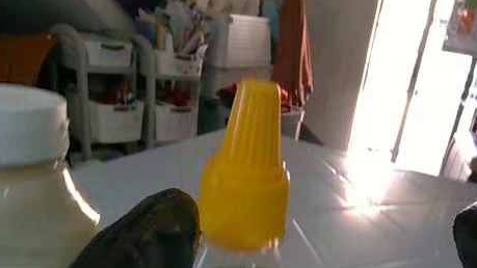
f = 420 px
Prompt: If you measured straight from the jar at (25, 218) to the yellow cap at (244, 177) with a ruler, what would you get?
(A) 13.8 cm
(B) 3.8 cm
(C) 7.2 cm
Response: (C)

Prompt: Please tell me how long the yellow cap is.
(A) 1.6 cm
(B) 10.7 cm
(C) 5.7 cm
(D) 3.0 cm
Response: (C)

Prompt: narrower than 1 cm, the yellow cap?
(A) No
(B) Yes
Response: (A)

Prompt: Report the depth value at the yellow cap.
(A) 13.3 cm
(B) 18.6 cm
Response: (A)

